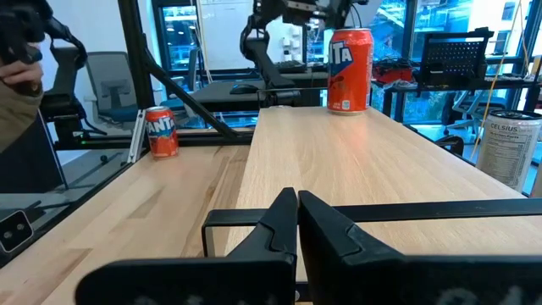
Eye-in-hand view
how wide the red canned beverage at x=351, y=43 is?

Around 6.2 cm, I'd say.

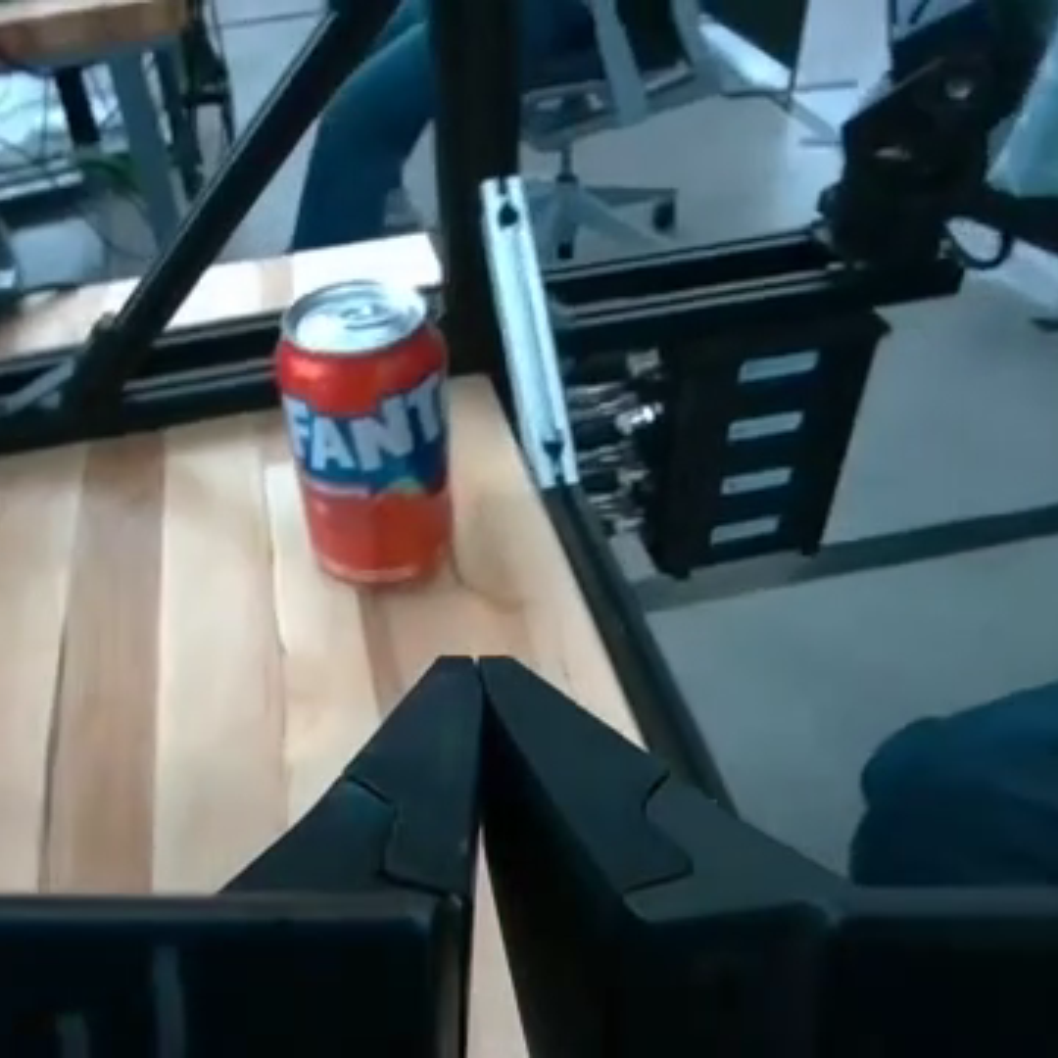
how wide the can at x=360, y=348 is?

Around 6.0 cm, I'd say.

